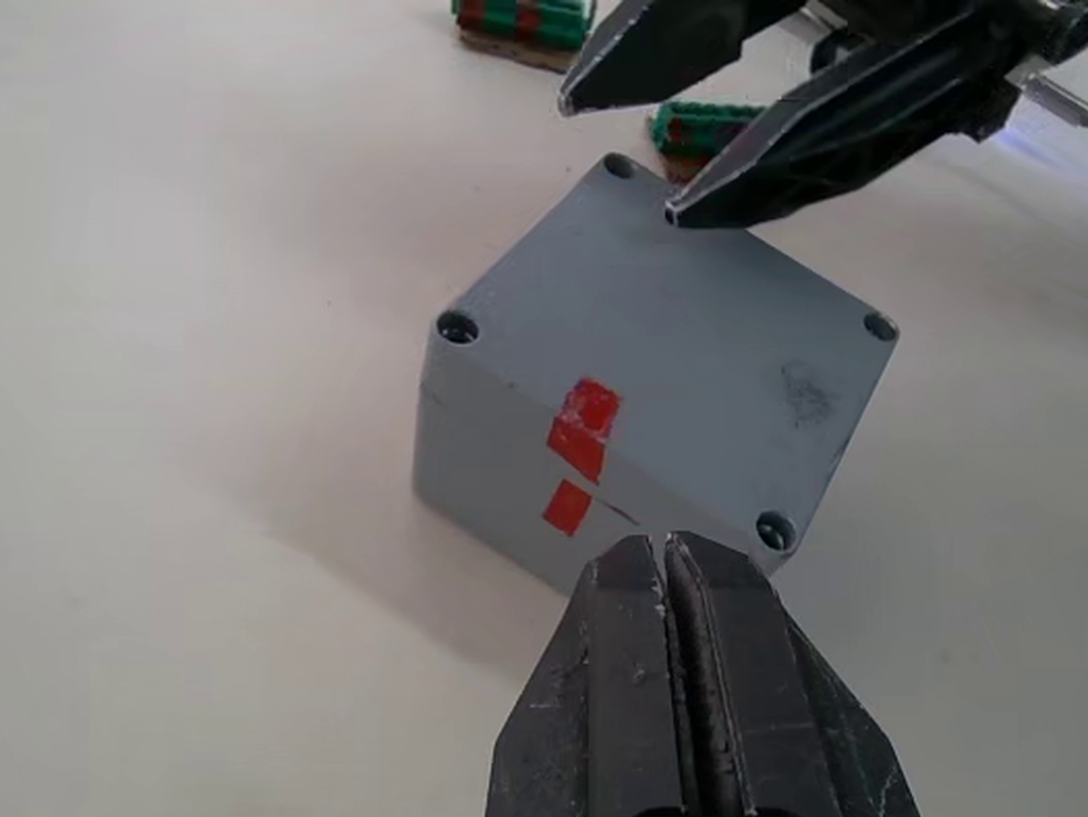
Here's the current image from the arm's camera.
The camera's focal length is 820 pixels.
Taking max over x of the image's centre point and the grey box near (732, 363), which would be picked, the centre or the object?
the object
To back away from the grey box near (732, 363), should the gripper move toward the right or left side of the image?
left
